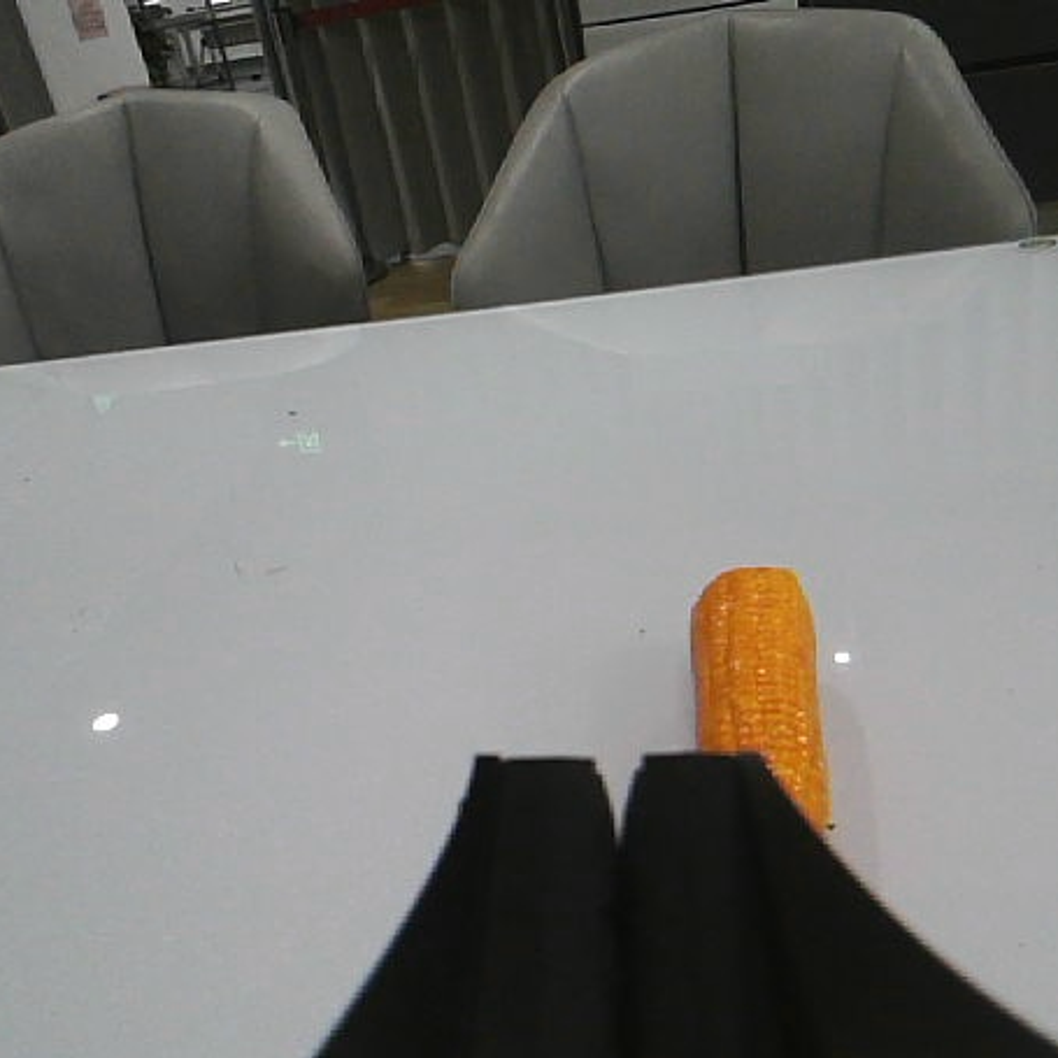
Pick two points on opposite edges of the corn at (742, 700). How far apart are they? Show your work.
Real span ≈ 3.7 cm
Edge pixels: (699, 705), (817, 694)
Span in pixels = √((817 - 699)² + (705 - 694)²) = 119 px
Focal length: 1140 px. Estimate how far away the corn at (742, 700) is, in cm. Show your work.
Depth = focal length · real span / span in pixels = 1140 · 3.7 / 119 = 35.4 cm
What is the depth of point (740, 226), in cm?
101.9
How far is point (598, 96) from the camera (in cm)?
100.1
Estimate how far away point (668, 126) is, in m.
1.002
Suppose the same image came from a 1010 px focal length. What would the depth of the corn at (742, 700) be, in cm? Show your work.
Depth = focal length · real span / span in pixels = 1010 · 3.7 / 119 = 31.4 cm
